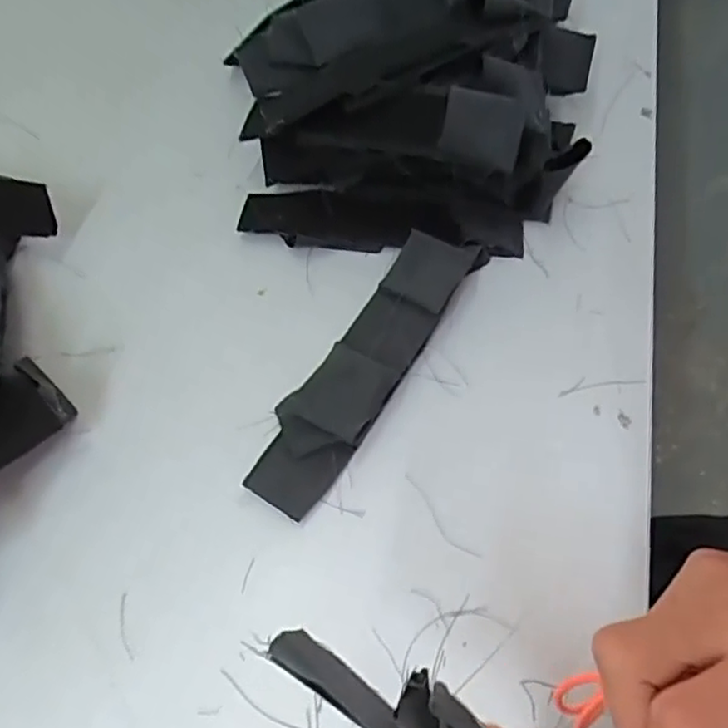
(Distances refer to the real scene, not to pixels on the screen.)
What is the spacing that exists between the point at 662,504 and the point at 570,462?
0.94m

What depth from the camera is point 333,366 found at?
396 millimetres

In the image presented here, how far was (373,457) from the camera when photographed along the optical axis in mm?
385

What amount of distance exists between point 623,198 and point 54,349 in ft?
1.34

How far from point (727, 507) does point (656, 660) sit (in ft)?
3.82

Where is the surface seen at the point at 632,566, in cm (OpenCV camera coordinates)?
(14.1, 10.6, 34.5)

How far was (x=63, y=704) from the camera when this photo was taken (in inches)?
13.04

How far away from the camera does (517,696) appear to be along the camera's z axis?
32.5 centimetres

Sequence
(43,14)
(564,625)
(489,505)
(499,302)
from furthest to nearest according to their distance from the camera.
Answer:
(43,14) > (499,302) > (489,505) > (564,625)

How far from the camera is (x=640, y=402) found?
397 millimetres

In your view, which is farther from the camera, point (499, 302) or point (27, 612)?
point (499, 302)

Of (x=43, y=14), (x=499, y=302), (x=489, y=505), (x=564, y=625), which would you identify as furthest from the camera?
(x=43, y=14)

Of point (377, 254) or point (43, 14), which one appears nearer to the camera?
point (377, 254)

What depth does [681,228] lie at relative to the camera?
1.55 meters

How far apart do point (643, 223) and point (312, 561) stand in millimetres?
327

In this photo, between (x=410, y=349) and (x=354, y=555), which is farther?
(x=410, y=349)

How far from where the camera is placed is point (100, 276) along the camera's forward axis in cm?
47.7

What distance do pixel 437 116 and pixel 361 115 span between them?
0.05 metres

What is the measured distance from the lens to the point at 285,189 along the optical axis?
1.616ft

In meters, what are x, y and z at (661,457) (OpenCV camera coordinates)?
(0.538, 0.169, 1.192)

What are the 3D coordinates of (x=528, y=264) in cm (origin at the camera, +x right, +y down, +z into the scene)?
(11.2, -6.8, 44.9)

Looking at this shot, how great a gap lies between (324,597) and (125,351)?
8.25 inches

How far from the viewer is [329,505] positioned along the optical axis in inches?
14.80
